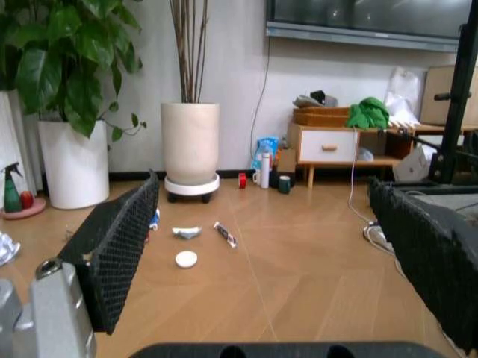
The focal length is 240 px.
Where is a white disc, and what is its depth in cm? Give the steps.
Location: (187, 259)
Edge pixels: (175, 259), (196, 259)
Apparent size = 196 − 175 = 21 px
Physical size ≈ 9.2 cm
Distance = focal length × physical size ÷ apparent size = 240 × 9.2 ÷ 21 = 105.1 cm
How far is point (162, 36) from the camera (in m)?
1.883
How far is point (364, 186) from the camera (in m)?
2.058
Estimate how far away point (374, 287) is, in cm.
96.0
